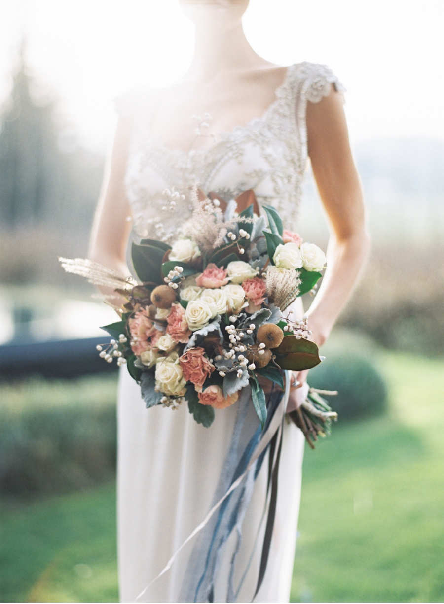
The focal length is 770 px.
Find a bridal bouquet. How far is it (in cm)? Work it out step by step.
Location: (214, 310)
Opposite edges: (132, 242), (333, 414)
Size in the image = √((333 - 132)² + (414 - 242)²) = 265 px
True size ≈ 41.4 cm
Depth = focal length · true size / size in the image = 770 · 41.4 / 265 = 120.3 cm
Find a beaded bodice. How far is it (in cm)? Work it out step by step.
Location: (225, 158)
Opposite edges: (129, 198), (342, 89)
Size in the image = √((342 - 129)² + (198 - 89)²) = 239 px
True size ≈ 44.5 cm
Depth = focal length · true size / size in the image = 770 · 44.5 / 239 = 143.4 cm
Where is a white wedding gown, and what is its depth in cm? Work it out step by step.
Location: (171, 436)
Opposite edges: (179, 599), (291, 66)
Size in the image = √((291 - 179)² + (599 - 66)²) = 545 px
True size ≈ 101.0 cm
Depth = focal length · true size / size in the image = 770 · 101.0 / 545 = 142.7 cm
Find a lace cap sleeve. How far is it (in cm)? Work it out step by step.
Location: (319, 82)
Opposite edges: (304, 70), (342, 92)
Size in the image = √((342 - 304)² + (92 - 70)²) = 44 px
True size ≈ 8.1 cm
Depth = focal length · true size / size in the image = 770 · 8.1 / 44 = 141.8 cm
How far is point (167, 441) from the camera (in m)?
1.402
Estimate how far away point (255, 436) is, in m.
1.270
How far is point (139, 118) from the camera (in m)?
1.555
